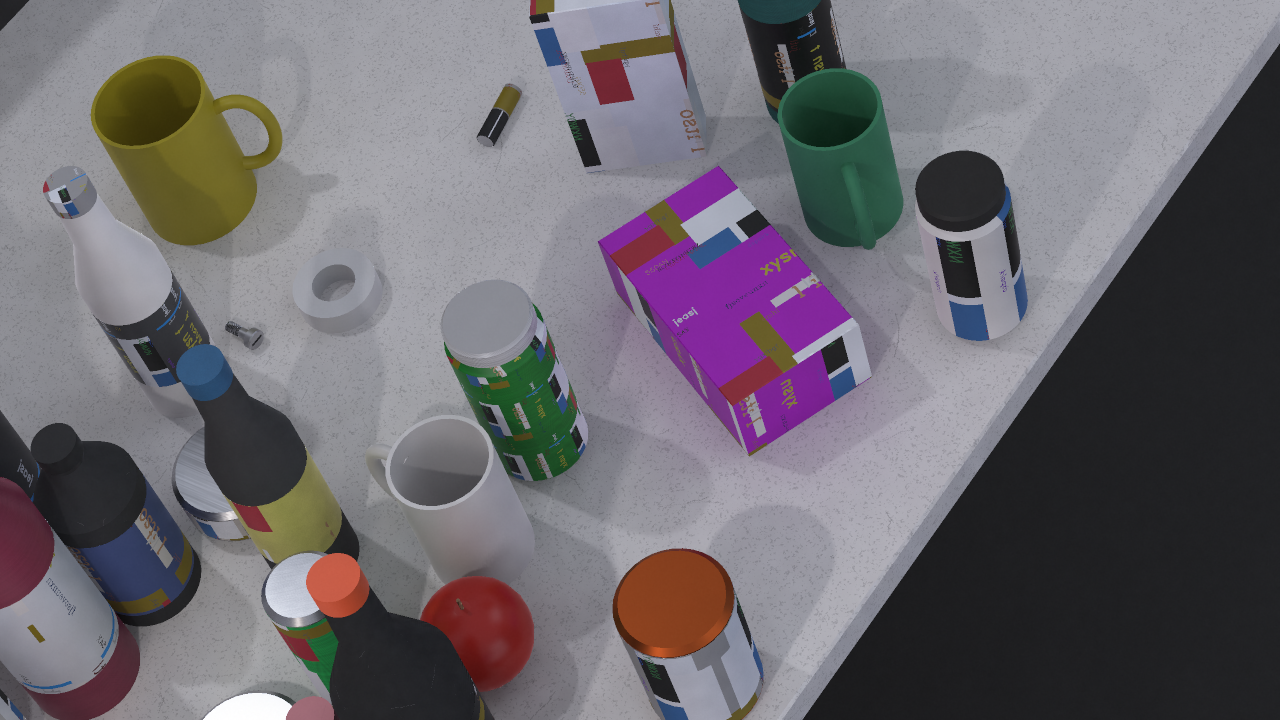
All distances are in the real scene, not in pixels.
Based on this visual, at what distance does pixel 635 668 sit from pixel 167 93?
24.05 inches

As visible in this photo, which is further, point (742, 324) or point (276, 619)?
point (742, 324)

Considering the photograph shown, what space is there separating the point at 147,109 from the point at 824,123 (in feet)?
1.65

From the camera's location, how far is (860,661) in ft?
8.61

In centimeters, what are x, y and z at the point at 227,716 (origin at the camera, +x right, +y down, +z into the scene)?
(-26.1, 22.6, 174.9)

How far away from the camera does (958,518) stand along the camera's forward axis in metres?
2.69

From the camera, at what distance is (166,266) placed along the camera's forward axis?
6.069 ft

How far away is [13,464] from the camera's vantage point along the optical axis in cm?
183.2

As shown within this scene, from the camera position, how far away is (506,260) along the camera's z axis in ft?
6.41

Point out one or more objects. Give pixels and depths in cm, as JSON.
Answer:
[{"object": "can", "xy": [688, 637], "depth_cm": 162.4}, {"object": "battery", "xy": [499, 115], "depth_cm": 201.4}]

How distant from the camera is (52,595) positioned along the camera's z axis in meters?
1.71

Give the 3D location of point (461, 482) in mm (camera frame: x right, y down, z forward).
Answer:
(-117, 81, 1815)

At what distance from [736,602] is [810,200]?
34.3 cm

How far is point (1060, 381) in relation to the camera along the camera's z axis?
275.3 cm

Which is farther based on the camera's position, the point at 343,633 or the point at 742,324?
the point at 742,324

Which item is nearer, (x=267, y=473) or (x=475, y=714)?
(x=475, y=714)

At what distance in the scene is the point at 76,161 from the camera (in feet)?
6.87

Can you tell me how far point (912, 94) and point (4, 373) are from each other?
2.239 feet
